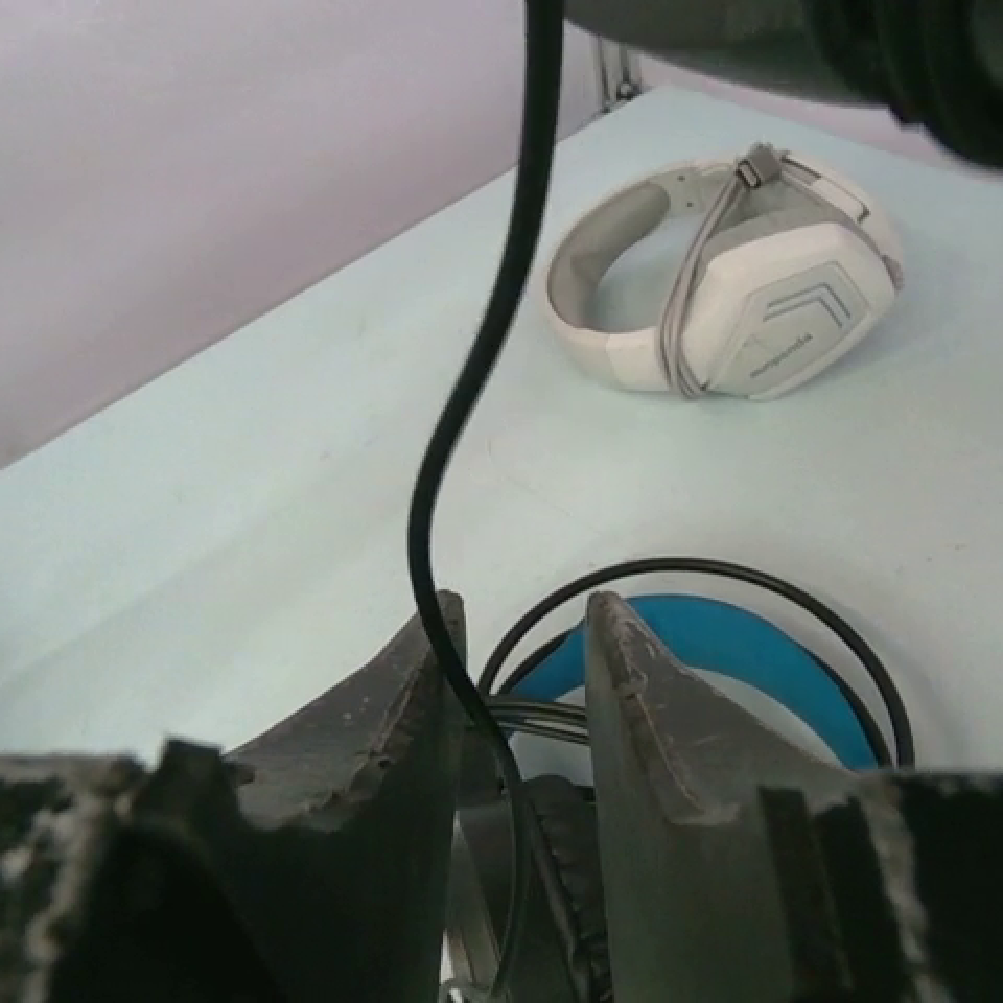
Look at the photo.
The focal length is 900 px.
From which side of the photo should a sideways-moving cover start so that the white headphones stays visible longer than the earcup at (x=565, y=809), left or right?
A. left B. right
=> A. left
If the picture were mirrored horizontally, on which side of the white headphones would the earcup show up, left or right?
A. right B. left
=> A. right
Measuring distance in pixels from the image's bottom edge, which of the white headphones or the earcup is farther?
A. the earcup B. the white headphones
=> B. the white headphones
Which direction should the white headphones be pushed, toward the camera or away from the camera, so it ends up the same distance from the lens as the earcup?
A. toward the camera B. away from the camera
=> A. toward the camera
